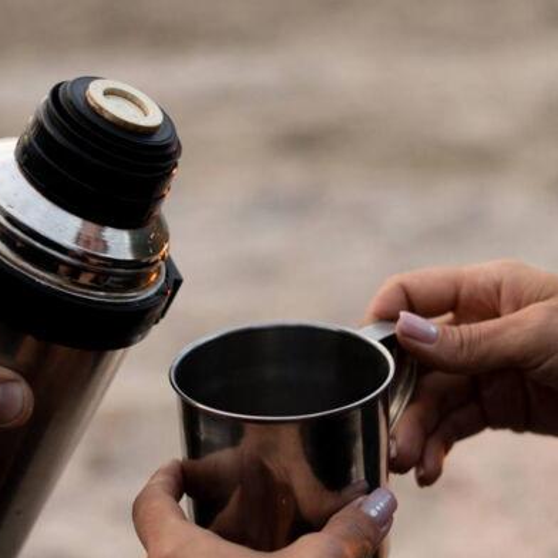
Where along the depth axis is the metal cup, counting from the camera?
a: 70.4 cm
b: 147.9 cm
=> a
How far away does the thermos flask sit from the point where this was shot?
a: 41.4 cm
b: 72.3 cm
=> b
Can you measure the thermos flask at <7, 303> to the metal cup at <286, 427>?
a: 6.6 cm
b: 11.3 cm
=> b
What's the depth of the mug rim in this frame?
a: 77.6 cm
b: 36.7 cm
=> a
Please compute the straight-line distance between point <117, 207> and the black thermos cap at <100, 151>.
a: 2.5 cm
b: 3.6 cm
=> a
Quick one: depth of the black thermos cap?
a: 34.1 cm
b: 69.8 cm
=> b
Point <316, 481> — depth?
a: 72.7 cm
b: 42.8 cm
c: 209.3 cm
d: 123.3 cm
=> a
